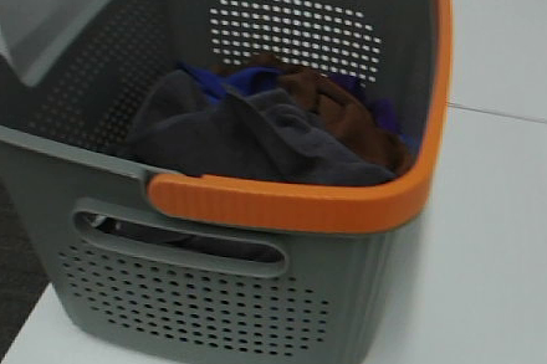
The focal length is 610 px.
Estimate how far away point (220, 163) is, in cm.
45.5
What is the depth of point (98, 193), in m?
0.319
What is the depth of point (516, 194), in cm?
62.7
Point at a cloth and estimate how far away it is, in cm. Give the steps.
Location: (259, 137)
Edge pixels: (136, 114), (354, 154)
Span in the image = √((354 - 136)² + (154 - 114)²) = 222 px
True span ≈ 17.5 cm
Distance from the camera = focal length · true span / span in the image = 610 · 17.5 / 222 = 48.1 cm
